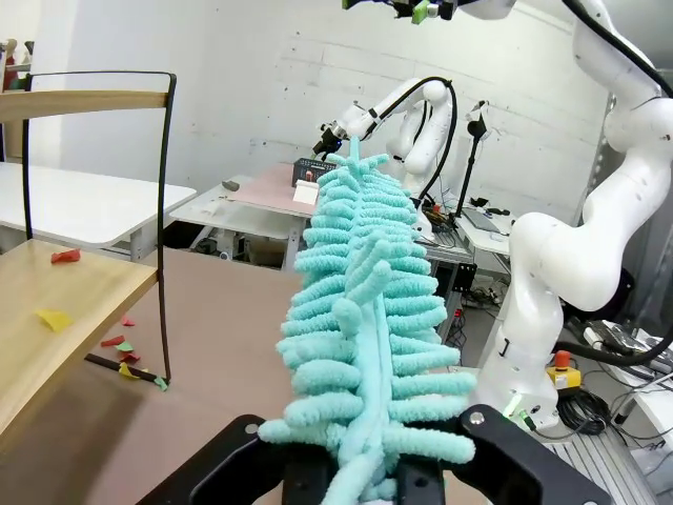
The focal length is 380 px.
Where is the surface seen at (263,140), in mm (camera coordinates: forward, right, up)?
(3119, -630, 1004)

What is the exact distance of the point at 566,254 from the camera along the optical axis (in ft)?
1.718

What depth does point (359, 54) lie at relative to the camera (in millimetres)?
2881

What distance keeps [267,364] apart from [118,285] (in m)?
0.255

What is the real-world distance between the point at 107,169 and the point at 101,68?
0.578 m

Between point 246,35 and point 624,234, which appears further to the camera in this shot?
point 246,35

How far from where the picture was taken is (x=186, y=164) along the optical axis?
301.8 centimetres

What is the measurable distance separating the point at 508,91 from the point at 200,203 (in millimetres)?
2753

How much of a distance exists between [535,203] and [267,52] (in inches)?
111.05

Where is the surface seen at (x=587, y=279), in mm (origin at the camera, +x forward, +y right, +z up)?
(484, 372, -32)

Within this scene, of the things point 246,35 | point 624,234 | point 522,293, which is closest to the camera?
point 624,234

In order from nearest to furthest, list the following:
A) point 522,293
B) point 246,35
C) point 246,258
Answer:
point 522,293, point 246,258, point 246,35

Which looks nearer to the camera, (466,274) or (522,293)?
(522,293)

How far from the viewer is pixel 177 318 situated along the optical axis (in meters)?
0.566

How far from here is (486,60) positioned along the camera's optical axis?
9.429 feet

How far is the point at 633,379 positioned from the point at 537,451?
0.916m

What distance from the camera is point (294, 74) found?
9.606 feet

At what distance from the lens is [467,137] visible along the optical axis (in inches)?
108.91

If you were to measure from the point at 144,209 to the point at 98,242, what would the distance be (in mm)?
276

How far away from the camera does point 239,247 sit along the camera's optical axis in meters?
2.495

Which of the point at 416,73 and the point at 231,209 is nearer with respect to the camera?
the point at 231,209

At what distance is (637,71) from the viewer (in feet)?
1.349

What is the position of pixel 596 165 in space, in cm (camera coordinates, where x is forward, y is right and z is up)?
(312.3, 259.4, 92.4)
